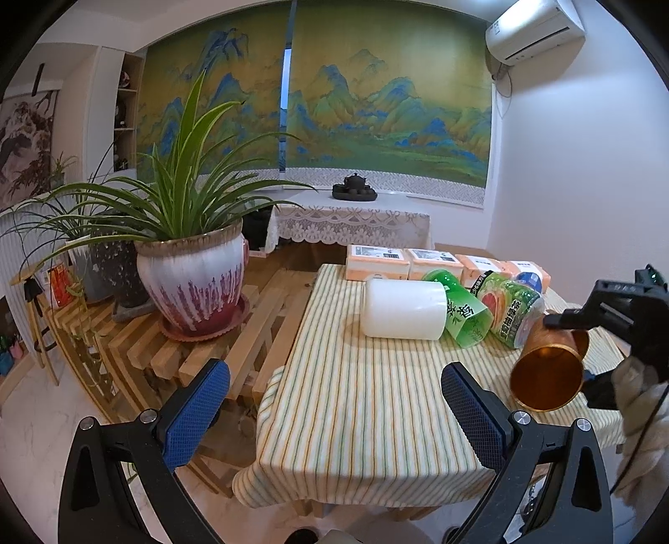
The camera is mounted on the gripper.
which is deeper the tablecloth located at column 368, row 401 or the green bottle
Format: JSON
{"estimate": "green bottle"}
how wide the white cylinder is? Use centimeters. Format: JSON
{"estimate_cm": 7.2}
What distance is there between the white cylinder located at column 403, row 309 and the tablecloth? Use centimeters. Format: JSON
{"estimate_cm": 11.1}
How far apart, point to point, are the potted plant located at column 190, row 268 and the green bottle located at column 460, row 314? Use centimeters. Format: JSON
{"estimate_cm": 32.7}
